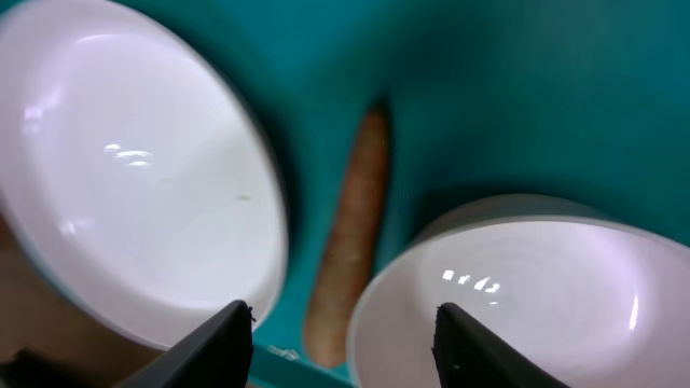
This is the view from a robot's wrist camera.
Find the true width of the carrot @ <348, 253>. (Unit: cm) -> Around 1.9 cm, I'd say.
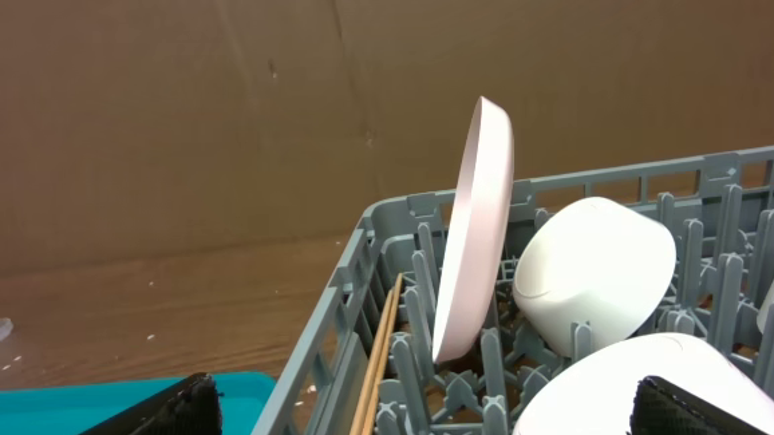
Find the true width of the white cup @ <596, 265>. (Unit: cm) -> Around 10.6 cm, I'd say.
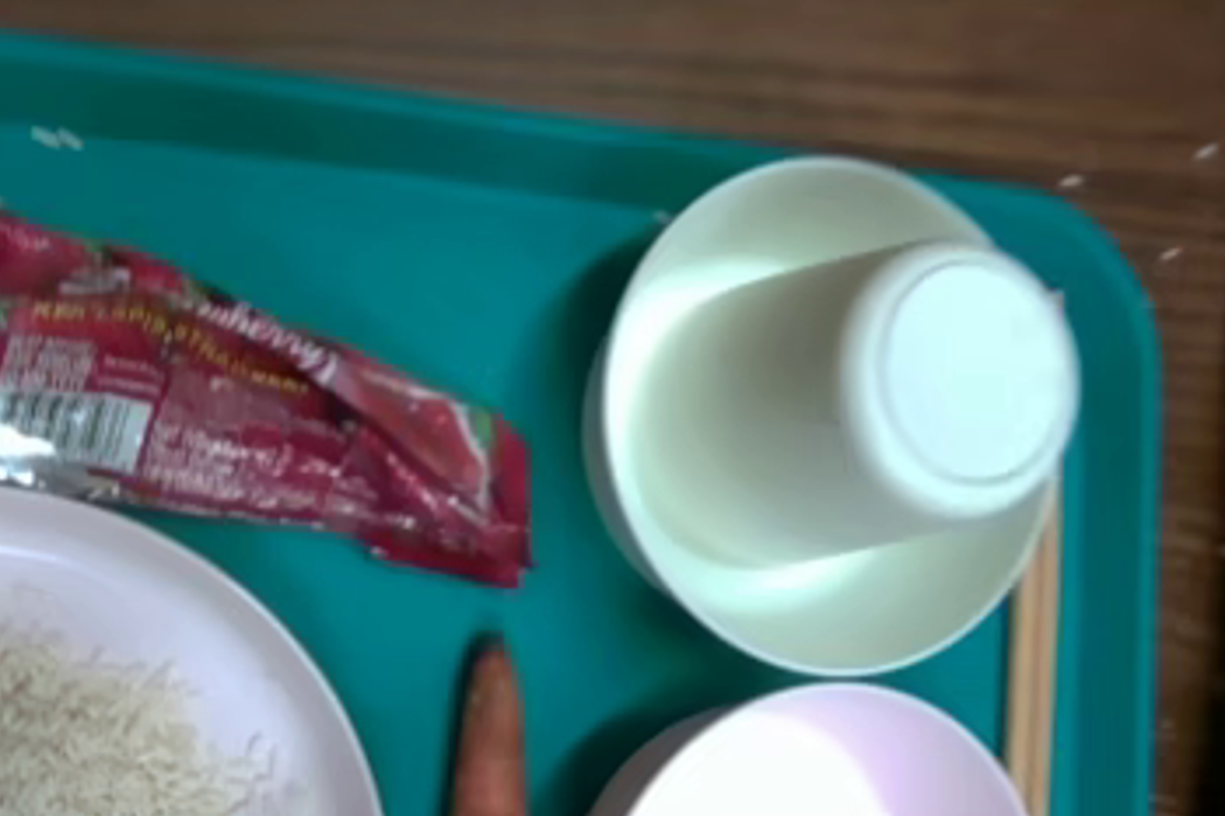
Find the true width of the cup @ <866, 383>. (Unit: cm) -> Around 6.0 cm, I'd say.
